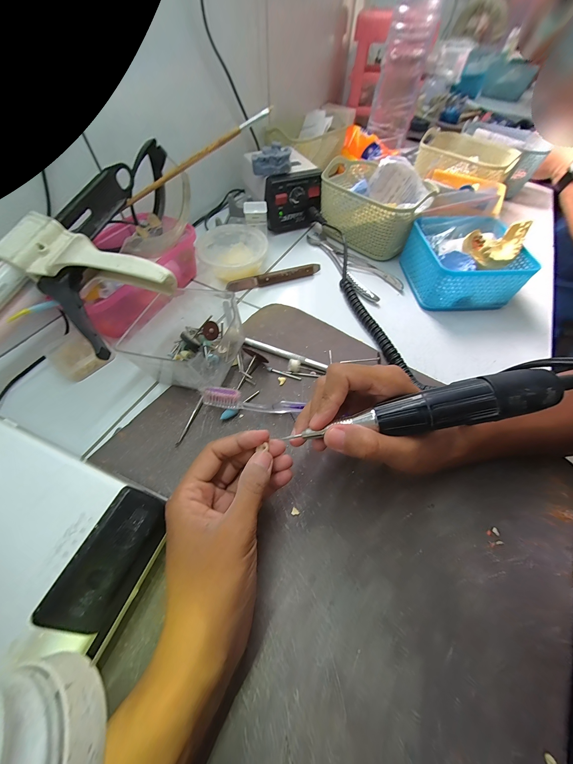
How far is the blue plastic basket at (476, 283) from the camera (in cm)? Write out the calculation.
Edges: (399, 263), (540, 263)
Real size ≈ 20.4 cm
Size in the image = 540 - 399 = 141 px
Focal length ≈ 260 px
Distance = focal length · real size / size in the image = 260 · 20.4 / 141 = 37.6 cm
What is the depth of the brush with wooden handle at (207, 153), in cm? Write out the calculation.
Edges: (126, 203), (271, 109)
Real size ≈ 20.7 cm
Size in the image = √((271 - 126)² + (203 - 109)²) = 173 px
Distance = focal length · real size / size in the image = 260 · 20.7 / 173 = 31.1 cm
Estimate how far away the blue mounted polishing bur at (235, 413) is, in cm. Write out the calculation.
Edges: (220, 417), (259, 393)
Real size ≈ 4.9 cm
Size in the image = √((259 - 220)² + (417 - 393)²) = 46 px
Distance = focal length · real size / size in the image = 260 · 4.9 / 46 = 27.7 cm
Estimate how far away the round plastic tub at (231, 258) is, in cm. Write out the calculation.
Edges: (195, 252), (268, 252)
Real size ≈ 10.9 cm
Size in the image = 268 - 195 = 73 px
Distance = focal length · real size / size in the image = 260 · 10.9 / 73 = 38.8 cm
